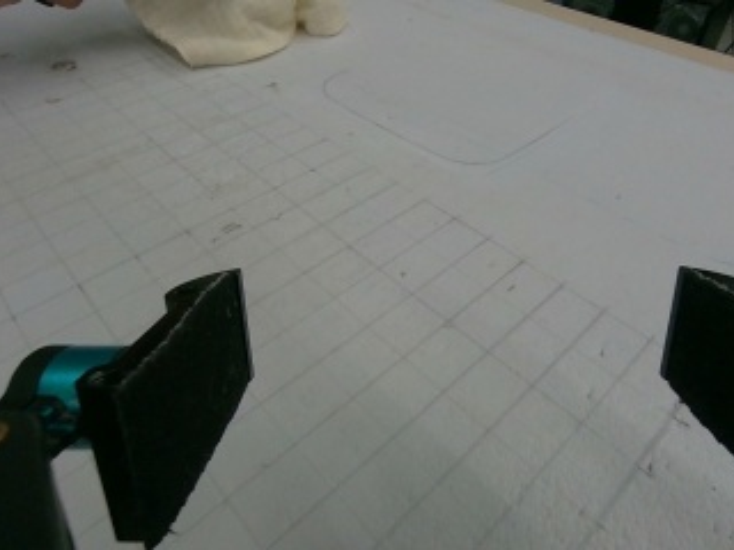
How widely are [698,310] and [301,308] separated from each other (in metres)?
0.139

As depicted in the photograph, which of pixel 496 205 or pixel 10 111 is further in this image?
pixel 10 111

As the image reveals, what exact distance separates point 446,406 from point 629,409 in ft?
0.199

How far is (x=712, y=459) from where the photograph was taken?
0.144 meters

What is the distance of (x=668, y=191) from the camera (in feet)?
0.780

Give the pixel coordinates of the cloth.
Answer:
[228, 28]

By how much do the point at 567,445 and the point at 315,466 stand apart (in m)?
0.078

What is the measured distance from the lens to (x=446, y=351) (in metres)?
0.178

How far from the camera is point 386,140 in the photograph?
0.279m

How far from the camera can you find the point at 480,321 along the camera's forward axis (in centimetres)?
18.6

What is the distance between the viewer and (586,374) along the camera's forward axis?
0.168 m

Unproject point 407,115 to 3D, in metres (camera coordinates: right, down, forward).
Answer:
(0.024, -0.095, 0.297)

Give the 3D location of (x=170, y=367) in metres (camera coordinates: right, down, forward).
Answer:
(-0.028, 0.013, 0.074)

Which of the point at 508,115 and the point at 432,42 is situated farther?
the point at 432,42

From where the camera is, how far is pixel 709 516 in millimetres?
133

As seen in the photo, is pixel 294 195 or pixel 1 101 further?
pixel 1 101

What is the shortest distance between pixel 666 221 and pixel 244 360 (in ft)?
0.684

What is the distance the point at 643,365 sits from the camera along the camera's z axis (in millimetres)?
169
